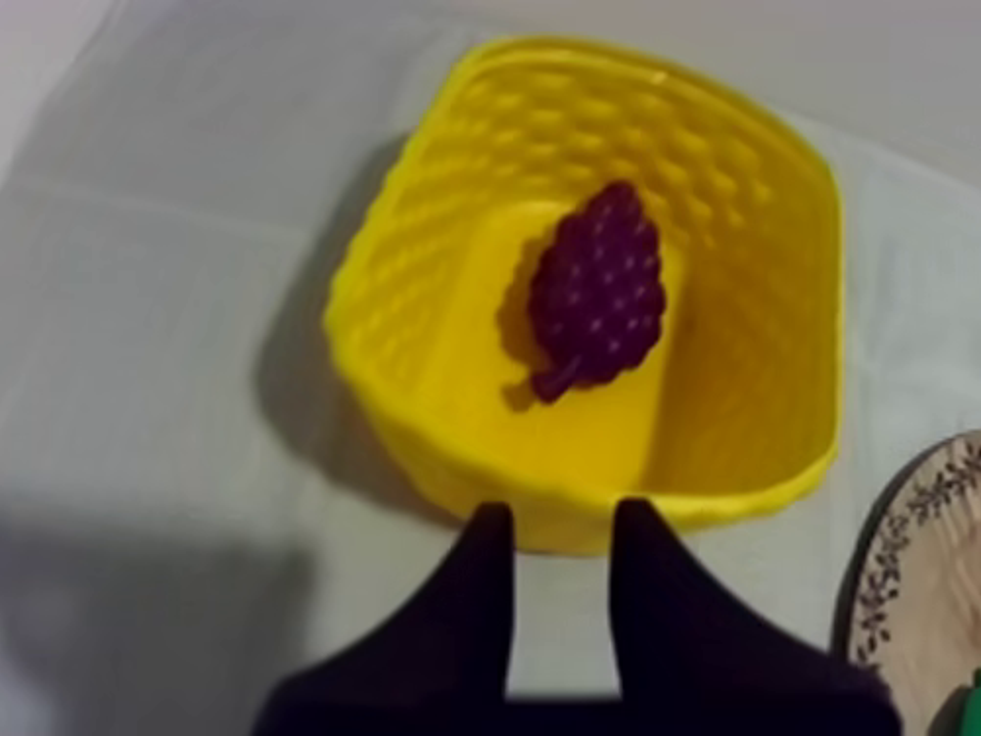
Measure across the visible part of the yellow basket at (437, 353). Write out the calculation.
Physical size ≈ 19.3 cm
Edges: (372, 202), (838, 416)
Apparent size = √((838 − 372)² + (416 − 202)²) = 513 px
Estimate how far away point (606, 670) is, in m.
0.320
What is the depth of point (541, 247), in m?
0.422
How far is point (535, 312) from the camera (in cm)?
36.3
